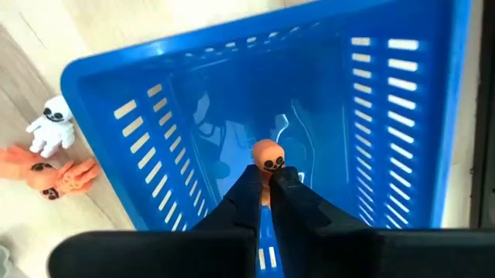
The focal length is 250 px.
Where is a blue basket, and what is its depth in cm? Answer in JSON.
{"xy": [326, 76], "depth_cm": 12.9}
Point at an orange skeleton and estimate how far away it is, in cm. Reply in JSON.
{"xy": [25, 166], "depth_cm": 13.1}
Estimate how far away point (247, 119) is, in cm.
13.8
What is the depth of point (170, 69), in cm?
12.0
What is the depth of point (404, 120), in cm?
9.7
